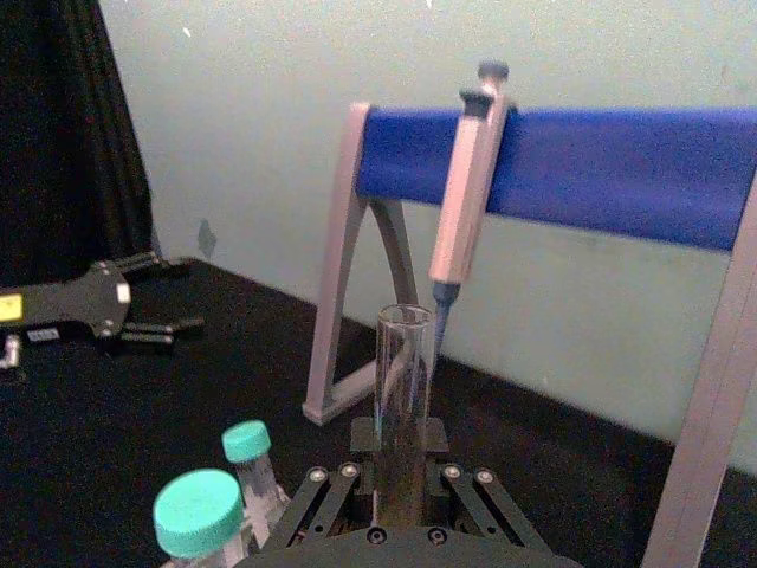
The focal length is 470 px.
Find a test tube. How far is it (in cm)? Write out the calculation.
Pixel: (198, 508)
Edges: (154, 522), (242, 517)
Apparent span = √((242 - 154)² + (522 - 517)²) = 88 px
True span ≈ 3.3 cm
Distance from the camera = focal length × true span / apparent span = 470 × 3.3 / 88 = 17.6 cm
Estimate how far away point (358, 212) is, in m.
0.392
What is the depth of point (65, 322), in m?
0.341
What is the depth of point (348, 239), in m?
0.392
